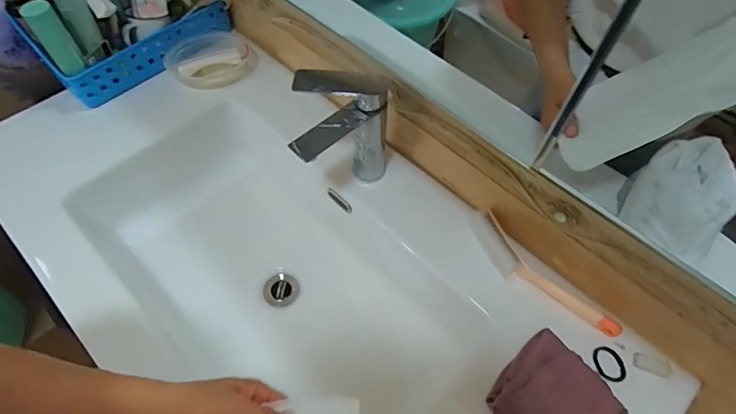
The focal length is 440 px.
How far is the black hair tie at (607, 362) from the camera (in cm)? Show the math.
Opposite edges: (597, 347), (621, 382)
Actual size: about 5.3 cm
Apparent size = sqrt((621 - 597)^2 + (382 - 347)^2) = 42 px
Distance from the camera = focal length * actual size / apparent size = 440 * 5.3 / 42 = 55.5 cm
